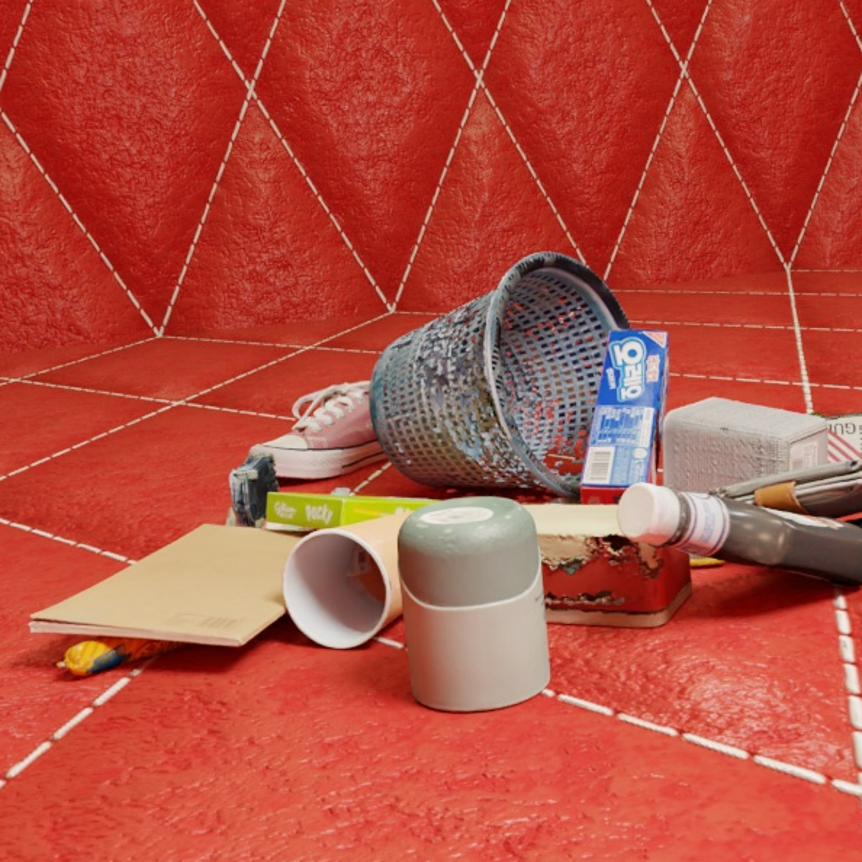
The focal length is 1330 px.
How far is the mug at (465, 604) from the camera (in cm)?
78.5
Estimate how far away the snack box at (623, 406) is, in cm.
113.2
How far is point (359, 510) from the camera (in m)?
1.05
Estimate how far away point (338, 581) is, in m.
0.87
